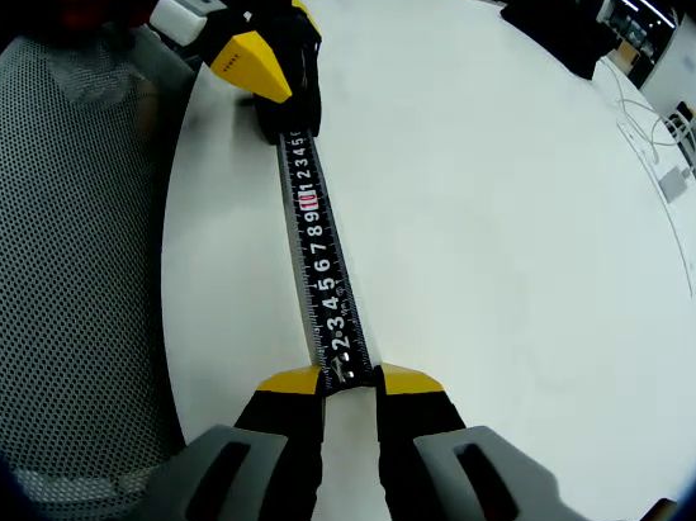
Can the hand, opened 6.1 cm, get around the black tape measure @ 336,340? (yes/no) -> Yes.
